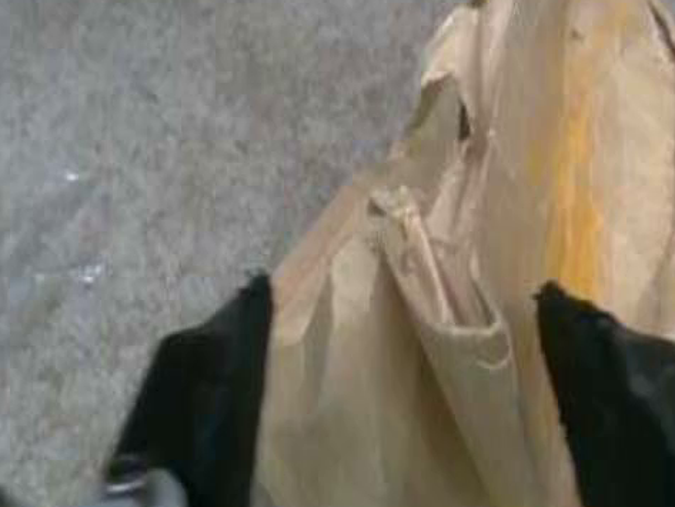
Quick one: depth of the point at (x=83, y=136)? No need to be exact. 27 centimeters from the camera.
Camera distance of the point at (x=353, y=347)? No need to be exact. Its depth is about 12 centimeters.
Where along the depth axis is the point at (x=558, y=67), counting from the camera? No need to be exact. 18 centimeters from the camera.
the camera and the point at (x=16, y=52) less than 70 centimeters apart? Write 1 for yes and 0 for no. 1
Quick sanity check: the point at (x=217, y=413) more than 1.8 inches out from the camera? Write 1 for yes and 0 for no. 1
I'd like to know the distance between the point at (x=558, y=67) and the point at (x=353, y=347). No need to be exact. My estimate is 9 centimeters.
